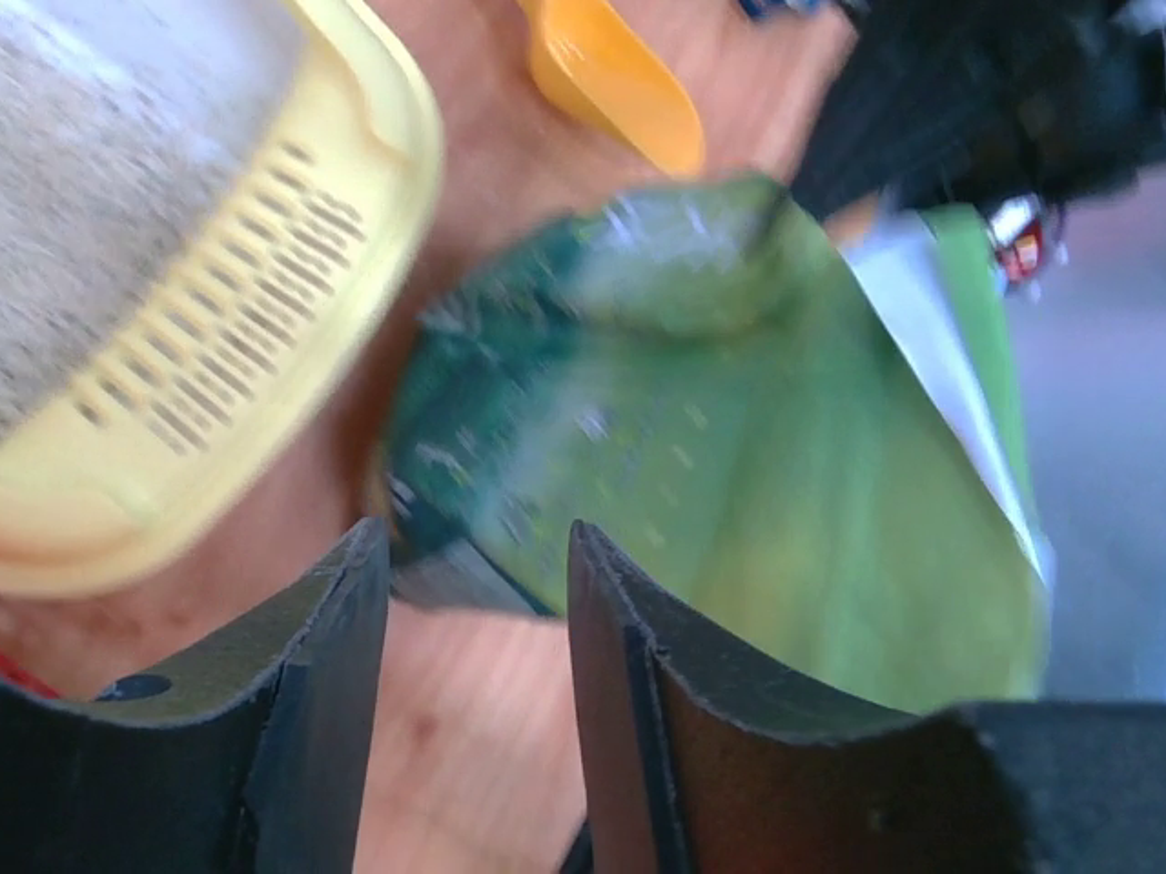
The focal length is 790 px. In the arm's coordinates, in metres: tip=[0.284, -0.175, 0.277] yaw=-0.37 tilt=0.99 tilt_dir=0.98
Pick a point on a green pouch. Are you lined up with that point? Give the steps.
Green pouch: pixel (671, 390)
Spot straight below the gripper: (308, 507)
Error right in the picture ≈ 0.095 m
Error up in the picture ≈ 0.043 m
Picture right, in the arm's axes = (cos(yaw), sin(yaw)) = (cos(-0.37), sin(-0.37)) = (0.932, -0.362)
Picture up, in the arm's axes = (-sin(yaw), cos(yaw)) = (0.362, 0.932)
Move = error right × picture right + error up × picture up = 0.095 × (0.932, -0.362) + 0.043 × (0.362, 0.932) = (0.104, 0.006) m
New position = tip + move = (0.284, -0.175) + (0.104, 0.006) = (0.388, -0.169) m
Length of the move = √(0.104² + 0.006²) = 0.104 m
Lined up (within 0.02 m)? 0.104 ≥ 0.02, so no
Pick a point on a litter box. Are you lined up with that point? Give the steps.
Litter box: pixel (53, 518)
Spot straight below the gripper: (308, 507)
Error right in the picture ≈ -0.100 m
Error up in the picture ≈ -0.001 m
Picture right, in the arm's axes = (cos(yaw), sin(yaw)) = (cos(-0.37), sin(-0.37)) = (0.932, -0.362)
Picture up, in the arm's axes = (-sin(yaw), cos(yaw)) = (0.362, 0.932)
Move = error right × picture right + error up × picture up = -0.100 × (0.932, -0.362) + (-0.001) × (0.362, 0.932) = (-0.094, 0.035) m
New position = tip + move = (0.284, -0.175) + (-0.094, 0.035) = (0.190, -0.140) m
Length of the move = √((-0.094)² + 0.035²) = 0.100 m
Lined up (within 0.02 m)? 0.100 ≥ 0.02, so no
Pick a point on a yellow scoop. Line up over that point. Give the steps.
Yellow scoop: pixel (602, 77)
Spot straight below the gripper: (308, 507)
Error right in the picture ≈ 0.155 m
Error up in the picture ≈ 0.245 m
Picture right, in the arm's axes = (cos(yaw), sin(yaw)) = (cos(-0.37), sin(-0.37)) = (0.932, -0.362)
Picture up, in the arm's axes = (-sin(yaw), cos(yaw)) = (0.362, 0.932)
Move = error right × picture right + error up × picture up = 0.155 × (0.932, -0.362) + 0.245 × (0.362, 0.932) = (0.233, 0.172) m
New position = tip + move = (0.284, -0.175) + (0.233, 0.172) = (0.517, -0.003) m
Length of the move = √(0.233² + 0.172²) = 0.290 m
Lined up already (within 0.02 m)? 0.290 ≥ 0.02, so no
